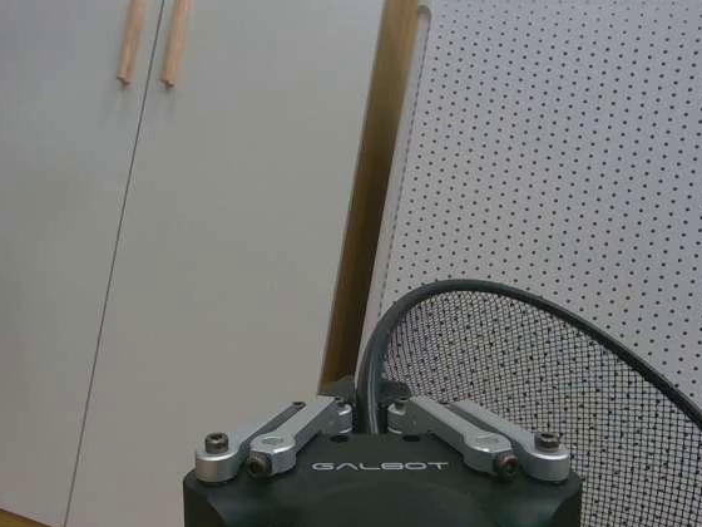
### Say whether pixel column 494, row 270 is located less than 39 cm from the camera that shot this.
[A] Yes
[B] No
B

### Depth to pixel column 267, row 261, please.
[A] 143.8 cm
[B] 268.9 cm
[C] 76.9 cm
C

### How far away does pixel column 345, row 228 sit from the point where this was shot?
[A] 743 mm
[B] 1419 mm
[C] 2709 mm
A

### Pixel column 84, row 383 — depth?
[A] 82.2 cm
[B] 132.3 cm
A

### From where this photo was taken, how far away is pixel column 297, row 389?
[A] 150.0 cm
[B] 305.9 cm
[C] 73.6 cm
C

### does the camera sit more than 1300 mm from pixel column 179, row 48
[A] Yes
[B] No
B

